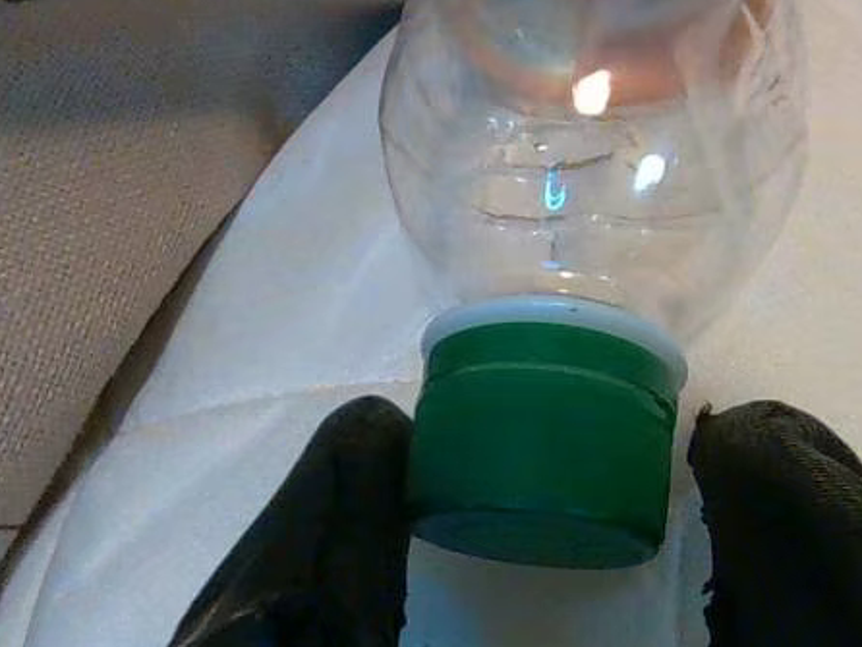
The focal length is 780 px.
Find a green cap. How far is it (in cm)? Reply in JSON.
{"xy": [547, 452], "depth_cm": 7.9}
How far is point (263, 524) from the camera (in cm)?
7.5
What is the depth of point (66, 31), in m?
0.118
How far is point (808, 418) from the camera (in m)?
0.091
